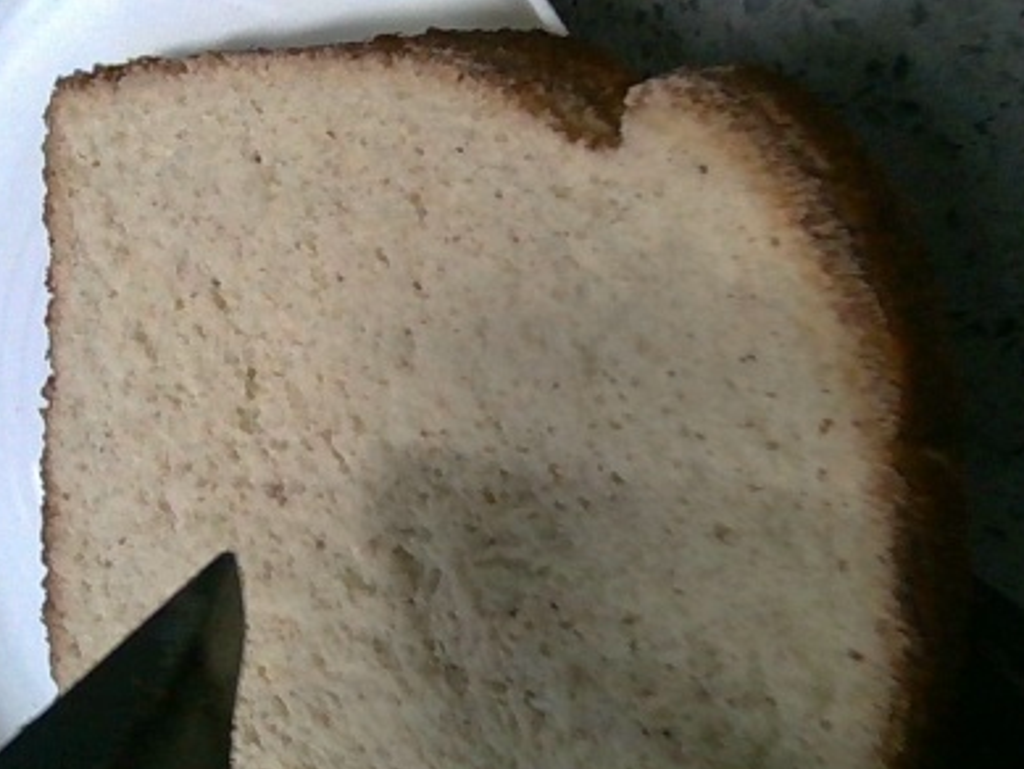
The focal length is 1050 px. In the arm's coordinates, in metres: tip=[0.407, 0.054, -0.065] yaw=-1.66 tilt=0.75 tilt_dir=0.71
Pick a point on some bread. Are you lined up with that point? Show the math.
Bread: at (472, 470)
Spot straight below the gripper: (555, 582)
Gap right in the image ≈ -0.011 m
Gap up in the image ≈ 0.010 m
Image right, in the arm's axes = (cos(yaw), sin(yaw)) = (cos(-1.66), sin(-1.66)) = (-0.089, -0.996)
Image up, in the arm's axes = (-sin(yaw), cos(yaw)) = (0.996, -0.089)
Move = gap right × image right + gap up × image up = -0.011 × (-0.089, -0.996) + 0.010 × (0.996, -0.089) = (0.011, 0.010) m
Target = tip + move = (0.407, 0.054) + (0.011, 0.010) = (0.418, 0.064) m
Length of the move = √(0.011² + 0.010²) = 0.015 m
Lined up (within 0.02 m)? 0.015 < 0.02, so yes
